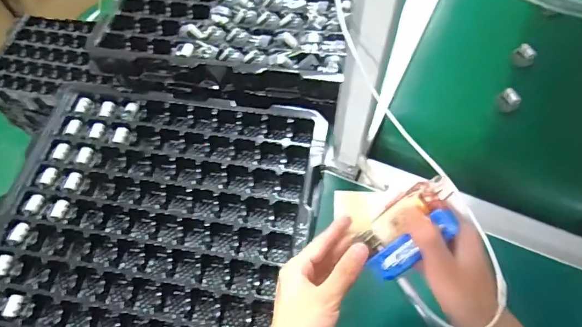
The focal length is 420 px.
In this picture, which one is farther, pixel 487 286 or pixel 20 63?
pixel 20 63

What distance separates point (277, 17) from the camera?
583mm

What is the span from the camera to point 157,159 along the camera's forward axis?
51.4cm

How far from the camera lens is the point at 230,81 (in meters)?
0.54

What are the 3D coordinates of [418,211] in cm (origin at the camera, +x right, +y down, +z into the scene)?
(10.1, 3.9, 34.0)

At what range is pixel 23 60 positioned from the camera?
30.55 inches

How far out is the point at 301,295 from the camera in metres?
0.34

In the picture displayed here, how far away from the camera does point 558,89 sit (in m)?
0.59

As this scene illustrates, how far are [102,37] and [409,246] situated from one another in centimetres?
47.0

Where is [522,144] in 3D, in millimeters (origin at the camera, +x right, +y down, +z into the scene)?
(328, -25, 623)

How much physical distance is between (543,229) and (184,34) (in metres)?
0.51

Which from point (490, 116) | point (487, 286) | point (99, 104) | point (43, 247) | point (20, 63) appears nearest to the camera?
point (487, 286)

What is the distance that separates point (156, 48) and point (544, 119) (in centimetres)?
54.0

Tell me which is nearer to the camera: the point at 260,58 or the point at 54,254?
the point at 54,254

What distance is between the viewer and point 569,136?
58.6cm

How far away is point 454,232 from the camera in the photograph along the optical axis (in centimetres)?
33.3

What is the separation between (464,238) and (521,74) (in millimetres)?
383

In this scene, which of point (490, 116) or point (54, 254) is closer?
point (54, 254)

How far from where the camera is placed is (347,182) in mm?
518

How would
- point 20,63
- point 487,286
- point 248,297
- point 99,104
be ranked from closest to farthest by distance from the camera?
1. point 487,286
2. point 248,297
3. point 99,104
4. point 20,63

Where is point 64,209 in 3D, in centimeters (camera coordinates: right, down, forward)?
(-26.3, 5.4, 47.4)

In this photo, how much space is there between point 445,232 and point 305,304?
0.12m

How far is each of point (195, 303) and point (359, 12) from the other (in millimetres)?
511
